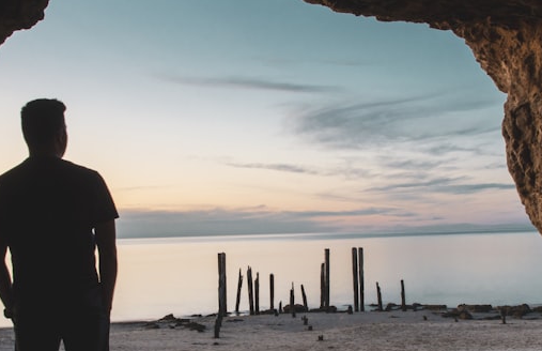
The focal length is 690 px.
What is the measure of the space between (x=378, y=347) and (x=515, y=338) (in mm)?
3801

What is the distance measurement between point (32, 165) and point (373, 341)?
15372mm

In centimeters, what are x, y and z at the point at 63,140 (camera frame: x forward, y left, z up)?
(384, 114, 19)

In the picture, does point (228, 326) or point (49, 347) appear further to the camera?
point (228, 326)

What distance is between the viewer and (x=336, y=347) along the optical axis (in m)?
17.1

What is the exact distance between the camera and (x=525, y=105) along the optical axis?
4864mm

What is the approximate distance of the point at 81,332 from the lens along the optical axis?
11.7ft

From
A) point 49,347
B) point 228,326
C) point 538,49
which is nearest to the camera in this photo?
point 49,347

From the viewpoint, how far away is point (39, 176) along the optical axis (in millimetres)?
3652

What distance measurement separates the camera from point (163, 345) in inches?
737

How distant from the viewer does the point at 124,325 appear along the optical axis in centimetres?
2522

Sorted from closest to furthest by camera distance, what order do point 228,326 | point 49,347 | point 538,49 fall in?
point 49,347 → point 538,49 → point 228,326

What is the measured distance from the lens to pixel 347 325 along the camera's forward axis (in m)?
23.0

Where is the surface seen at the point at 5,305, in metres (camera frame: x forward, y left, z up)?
(3.70, 1.42, -0.70)

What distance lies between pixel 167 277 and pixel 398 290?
79.0 ft

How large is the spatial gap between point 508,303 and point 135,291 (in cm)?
2703

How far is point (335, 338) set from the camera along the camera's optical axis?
62.1 ft

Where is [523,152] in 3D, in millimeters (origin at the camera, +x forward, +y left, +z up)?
(4880, -1797, 161)

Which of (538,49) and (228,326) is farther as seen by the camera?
(228,326)

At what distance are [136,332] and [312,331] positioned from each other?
19.1ft

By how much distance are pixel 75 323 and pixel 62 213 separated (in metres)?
0.58

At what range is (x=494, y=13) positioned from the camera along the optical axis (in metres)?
4.45
